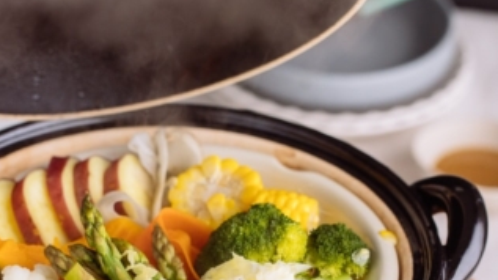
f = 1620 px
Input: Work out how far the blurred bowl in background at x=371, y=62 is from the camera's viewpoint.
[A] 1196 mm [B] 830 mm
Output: A
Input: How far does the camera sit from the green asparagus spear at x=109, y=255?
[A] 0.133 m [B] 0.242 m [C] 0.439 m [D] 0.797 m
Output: D
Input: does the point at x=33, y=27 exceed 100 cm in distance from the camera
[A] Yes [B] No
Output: B
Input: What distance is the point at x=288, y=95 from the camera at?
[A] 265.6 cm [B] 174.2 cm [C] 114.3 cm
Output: C
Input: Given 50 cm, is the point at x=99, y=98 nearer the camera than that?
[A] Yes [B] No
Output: B
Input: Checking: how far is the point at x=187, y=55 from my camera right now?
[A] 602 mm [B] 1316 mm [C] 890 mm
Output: C
